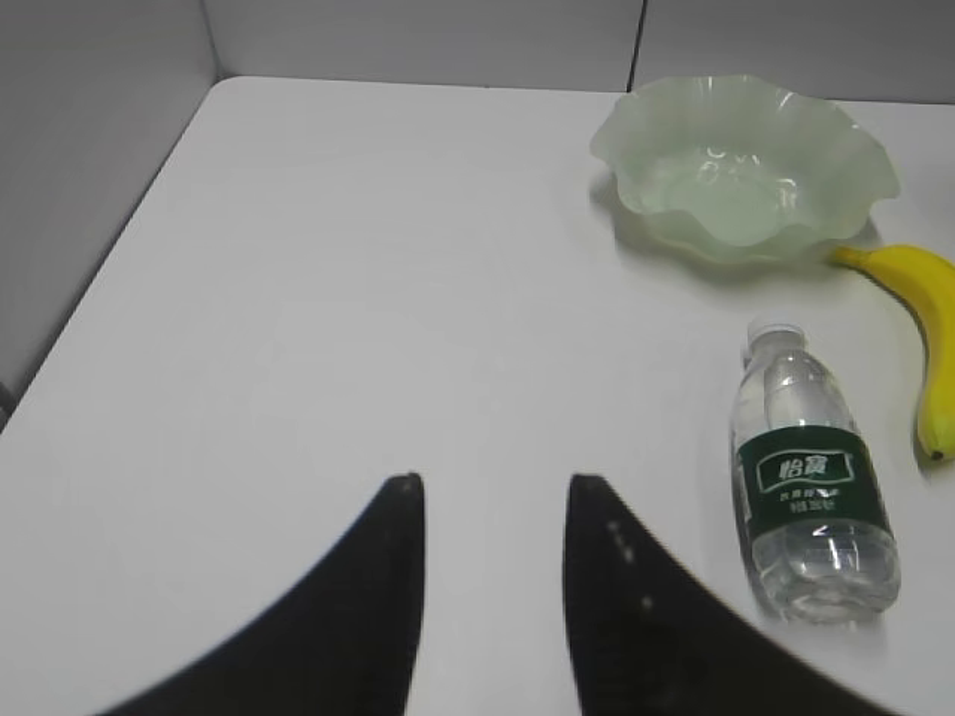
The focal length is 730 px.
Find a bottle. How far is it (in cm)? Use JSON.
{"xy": [803, 476], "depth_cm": 36.0}
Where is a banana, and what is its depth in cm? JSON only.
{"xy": [919, 276], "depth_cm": 49.1}
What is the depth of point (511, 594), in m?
0.365
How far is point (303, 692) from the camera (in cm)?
6.3
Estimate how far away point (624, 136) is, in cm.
58.1
